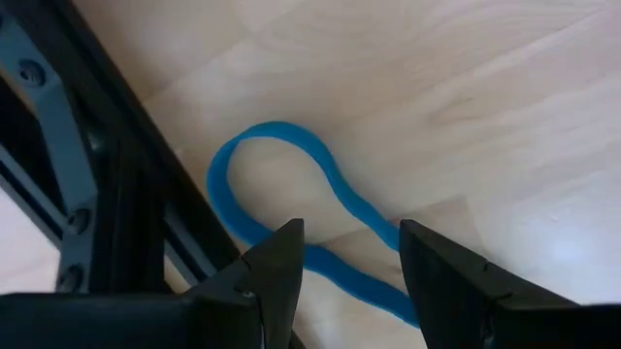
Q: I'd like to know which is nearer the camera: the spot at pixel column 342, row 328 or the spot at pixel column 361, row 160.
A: The spot at pixel column 361, row 160.
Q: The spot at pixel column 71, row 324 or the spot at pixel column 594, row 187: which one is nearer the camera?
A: The spot at pixel column 71, row 324.
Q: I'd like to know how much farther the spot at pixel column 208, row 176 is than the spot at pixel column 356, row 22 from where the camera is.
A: 41 millimeters.
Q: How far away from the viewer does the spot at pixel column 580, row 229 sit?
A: 130 millimeters.
